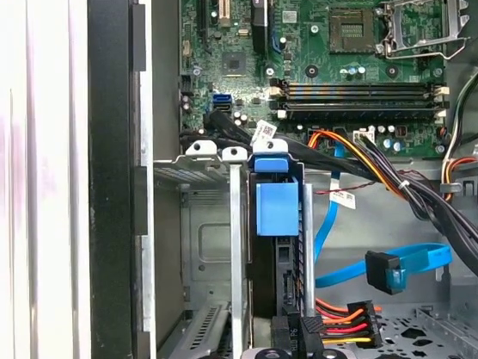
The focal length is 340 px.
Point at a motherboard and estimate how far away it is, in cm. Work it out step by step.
Pixel: (293, 59)
Endpoints: (180, 74), (444, 74)
Size in the image = 444 − 180 = 264 px
Physical size ≈ 24.2 cm
Depth = focal length × physical size / size in the image = 340 × 24.2 / 264 = 31.2 cm
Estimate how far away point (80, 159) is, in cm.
32.5
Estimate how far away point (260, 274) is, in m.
0.17
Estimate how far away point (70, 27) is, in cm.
32.7
